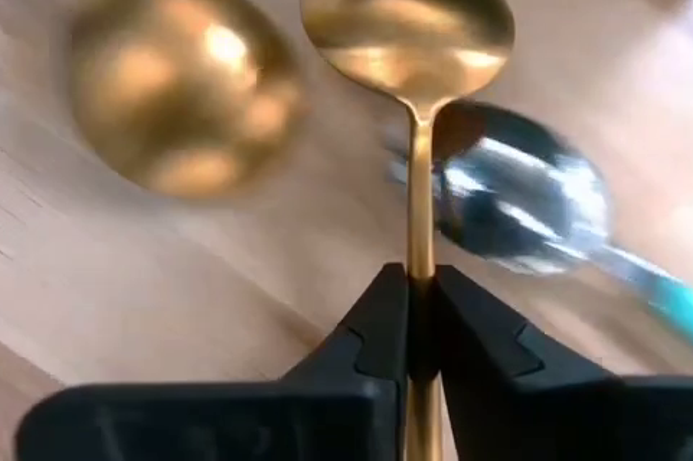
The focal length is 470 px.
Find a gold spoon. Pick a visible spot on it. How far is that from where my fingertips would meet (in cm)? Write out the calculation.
Where the fingertips would meet: at (426, 280), depth: about 10.9 cm
Gold spoon: at (188, 98), depth: about 11.3 cm
Ahead = object depth - fingertip depth = 11.3 - 10.9 = 0.4 cm
Right of the fingertips: about -5.7 cm
Down from the fingertips: about -4.3 cm
Straight-line distance = sqrt(ahead^2 + right^2 + down^2) = sqrt(0.4^2 + (-5.7)^2 + (-4.3)^2) = 7.2 cm
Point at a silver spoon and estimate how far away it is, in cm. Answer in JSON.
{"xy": [520, 195], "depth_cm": 12.3}
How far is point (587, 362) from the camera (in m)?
0.06
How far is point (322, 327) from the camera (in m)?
0.12
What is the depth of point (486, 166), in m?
0.12
